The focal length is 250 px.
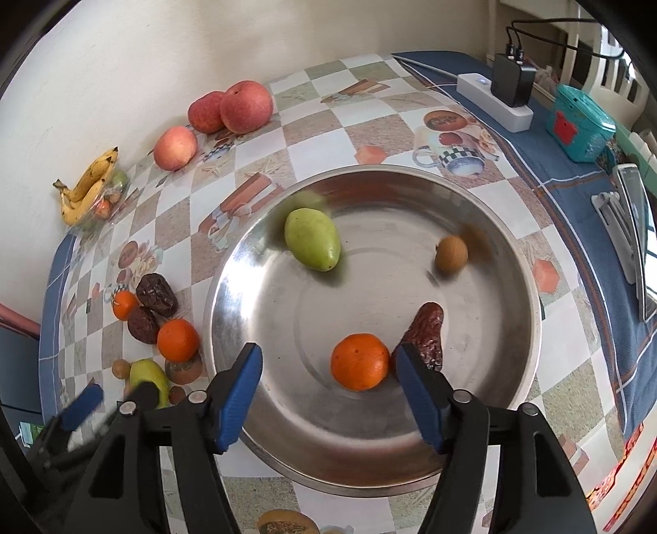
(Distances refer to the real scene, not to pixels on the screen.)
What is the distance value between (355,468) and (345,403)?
0.047 meters

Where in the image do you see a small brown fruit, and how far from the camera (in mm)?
[451,254], 159 mm

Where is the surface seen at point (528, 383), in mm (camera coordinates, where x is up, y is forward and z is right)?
(-61, 107, 121)

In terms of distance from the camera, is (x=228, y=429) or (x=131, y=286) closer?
(x=228, y=429)

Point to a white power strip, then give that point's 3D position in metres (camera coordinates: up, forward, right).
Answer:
(493, 101), at (0.229, 0.204, 0.210)

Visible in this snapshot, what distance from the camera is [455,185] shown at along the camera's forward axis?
0.163 meters

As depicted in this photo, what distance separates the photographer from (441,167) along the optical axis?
0.206 metres

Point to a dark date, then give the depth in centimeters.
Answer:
(427, 335), 14.0 centimeters

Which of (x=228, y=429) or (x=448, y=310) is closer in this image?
(x=228, y=429)

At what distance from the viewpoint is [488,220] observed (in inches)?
5.90

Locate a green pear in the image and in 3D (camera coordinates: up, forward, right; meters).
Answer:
(313, 238), at (0.030, 0.174, -0.010)

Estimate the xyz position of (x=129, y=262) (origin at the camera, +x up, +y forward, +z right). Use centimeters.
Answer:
(2.7, 27.1, -27.4)

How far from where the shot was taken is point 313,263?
179 millimetres

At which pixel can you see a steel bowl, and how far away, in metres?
[493,230], 0.148 metres

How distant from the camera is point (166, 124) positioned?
361 millimetres

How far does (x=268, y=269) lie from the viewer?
20.6 cm

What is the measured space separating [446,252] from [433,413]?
0.124m

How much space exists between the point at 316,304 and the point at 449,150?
19.9cm

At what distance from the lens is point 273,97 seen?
0.327 meters

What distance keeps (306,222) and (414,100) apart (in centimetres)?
22.9

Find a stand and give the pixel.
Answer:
(632, 230)

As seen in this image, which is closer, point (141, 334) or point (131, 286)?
point (141, 334)

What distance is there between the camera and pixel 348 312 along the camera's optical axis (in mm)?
184
